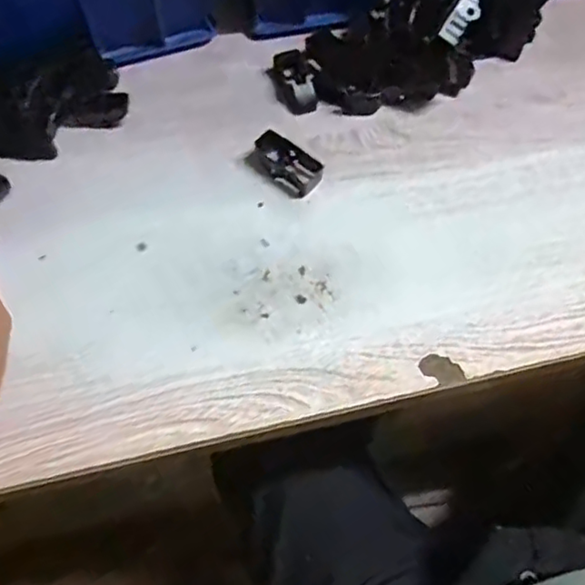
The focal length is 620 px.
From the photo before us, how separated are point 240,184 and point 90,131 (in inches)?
4.64

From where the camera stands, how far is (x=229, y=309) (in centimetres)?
39.6

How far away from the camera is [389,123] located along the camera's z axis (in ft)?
1.51

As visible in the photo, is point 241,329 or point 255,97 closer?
point 241,329

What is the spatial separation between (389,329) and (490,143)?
0.17m

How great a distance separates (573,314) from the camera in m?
0.39

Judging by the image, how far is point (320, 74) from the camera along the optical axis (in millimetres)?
468

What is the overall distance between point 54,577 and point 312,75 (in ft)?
2.74

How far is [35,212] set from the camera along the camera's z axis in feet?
1.38

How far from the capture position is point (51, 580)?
922 millimetres

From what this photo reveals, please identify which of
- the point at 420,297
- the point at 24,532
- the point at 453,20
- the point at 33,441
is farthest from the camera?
the point at 24,532

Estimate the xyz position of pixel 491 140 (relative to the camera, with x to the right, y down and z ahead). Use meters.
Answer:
(0.146, -0.111, 0.452)

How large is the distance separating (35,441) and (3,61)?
0.911ft

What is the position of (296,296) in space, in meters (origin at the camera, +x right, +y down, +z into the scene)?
(0.003, 0.003, 0.400)

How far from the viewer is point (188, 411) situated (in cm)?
36.5

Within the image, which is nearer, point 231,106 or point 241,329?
point 241,329

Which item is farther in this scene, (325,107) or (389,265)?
(325,107)

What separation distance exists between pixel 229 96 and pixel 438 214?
18.2 cm

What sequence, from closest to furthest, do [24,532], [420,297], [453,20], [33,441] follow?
1. [33,441]
2. [420,297]
3. [453,20]
4. [24,532]

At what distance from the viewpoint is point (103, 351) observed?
38.4 centimetres

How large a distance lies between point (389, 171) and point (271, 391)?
0.594 feet

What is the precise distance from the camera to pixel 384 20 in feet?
1.49

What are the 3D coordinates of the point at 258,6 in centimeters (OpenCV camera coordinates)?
(-2.7, -22.6, 48.8)
